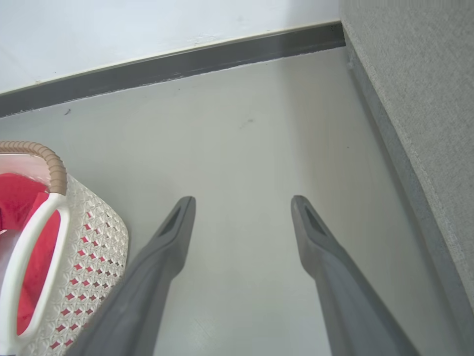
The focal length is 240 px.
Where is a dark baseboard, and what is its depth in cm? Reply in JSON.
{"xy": [301, 41], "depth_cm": 41.6}
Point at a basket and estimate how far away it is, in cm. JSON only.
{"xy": [88, 262], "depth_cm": 22.5}
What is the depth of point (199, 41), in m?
0.409
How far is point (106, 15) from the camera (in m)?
0.357
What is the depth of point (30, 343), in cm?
16.3
